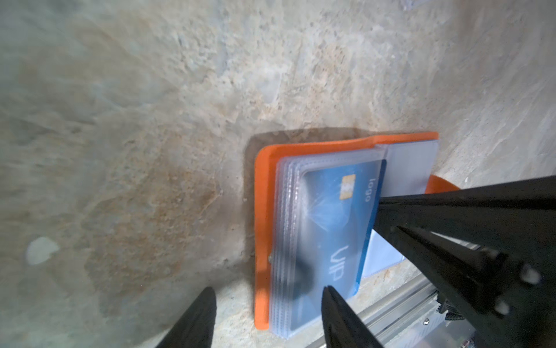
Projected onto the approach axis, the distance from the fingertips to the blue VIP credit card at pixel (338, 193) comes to 2.6 cm.
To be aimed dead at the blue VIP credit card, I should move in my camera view up.
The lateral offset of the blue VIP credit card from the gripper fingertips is 3.8 cm right.
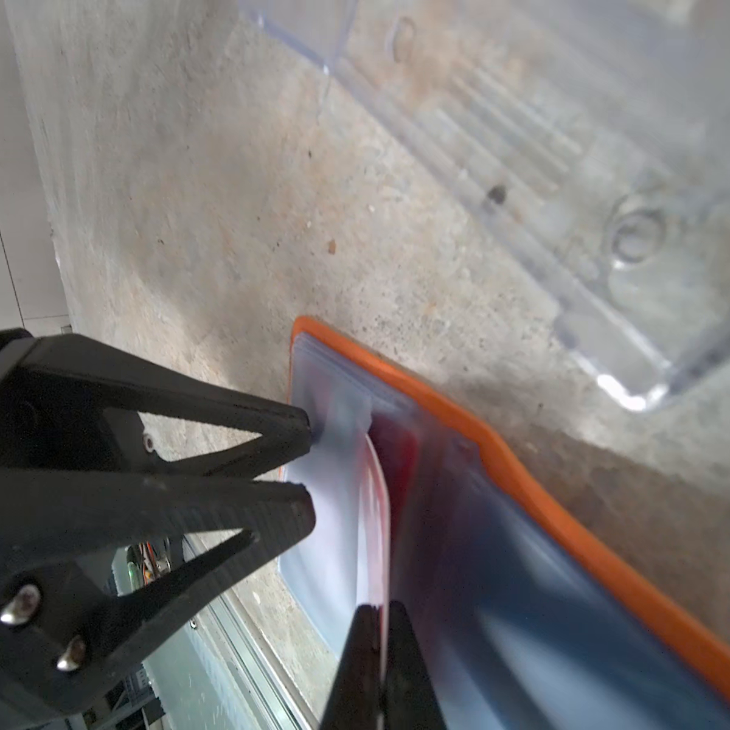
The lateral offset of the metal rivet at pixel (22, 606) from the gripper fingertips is 7.5 cm left.
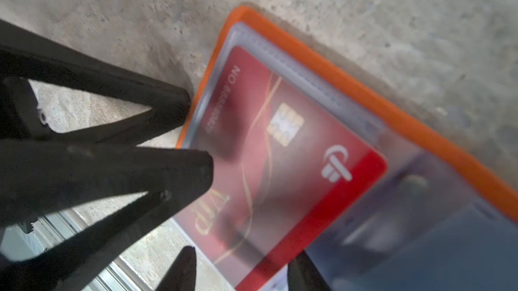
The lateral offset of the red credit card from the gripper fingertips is 2.0 cm right.
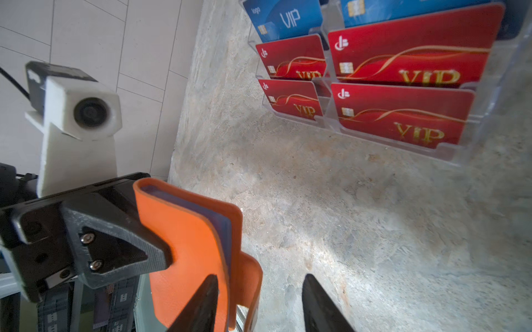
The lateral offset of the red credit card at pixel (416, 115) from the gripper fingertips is 10.9 cm right.
